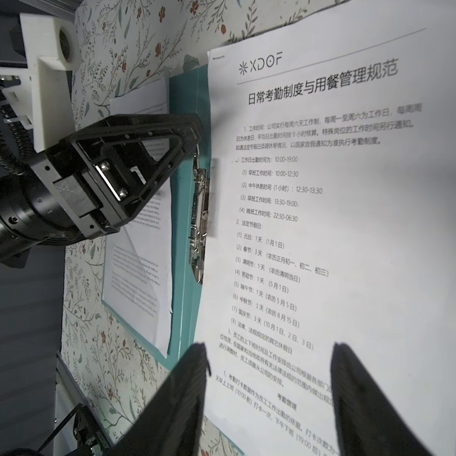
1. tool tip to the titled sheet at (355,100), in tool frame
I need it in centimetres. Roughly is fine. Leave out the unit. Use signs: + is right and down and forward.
5, -6, 12
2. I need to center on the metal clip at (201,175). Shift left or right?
left
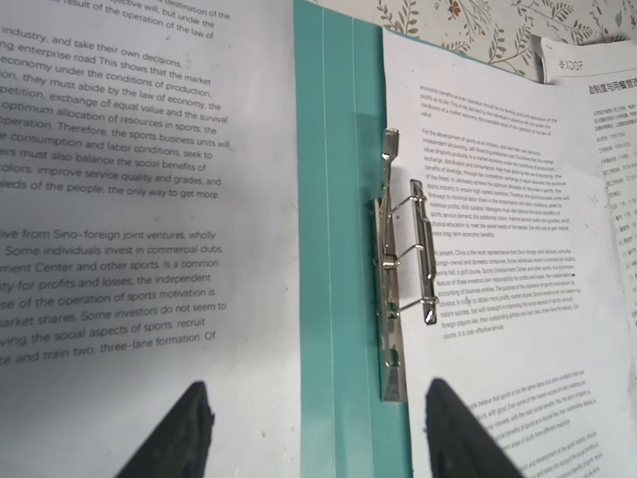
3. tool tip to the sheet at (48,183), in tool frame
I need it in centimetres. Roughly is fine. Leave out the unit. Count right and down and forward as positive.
-10, -3, 6
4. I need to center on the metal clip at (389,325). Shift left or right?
right
